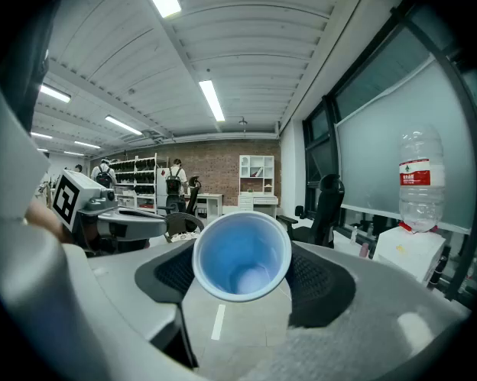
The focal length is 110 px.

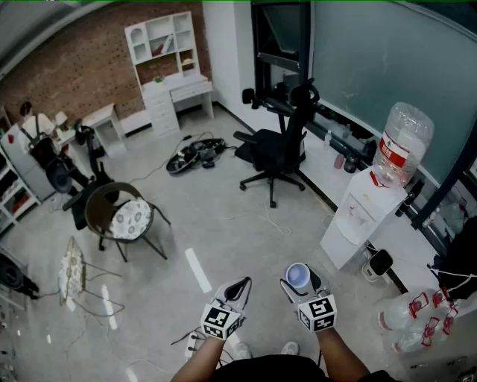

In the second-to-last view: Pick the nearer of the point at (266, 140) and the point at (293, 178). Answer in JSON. {"value": "point at (293, 178)"}
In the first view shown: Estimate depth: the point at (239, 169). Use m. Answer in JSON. {"value_m": 3.11}
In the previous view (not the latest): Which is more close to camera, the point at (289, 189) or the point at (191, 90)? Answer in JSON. {"value": "point at (191, 90)"}
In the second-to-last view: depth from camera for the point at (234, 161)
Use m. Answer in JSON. {"value_m": 3.27}
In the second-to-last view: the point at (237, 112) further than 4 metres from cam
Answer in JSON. {"value": false}
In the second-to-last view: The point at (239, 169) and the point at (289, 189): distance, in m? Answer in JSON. {"value_m": 1.38}
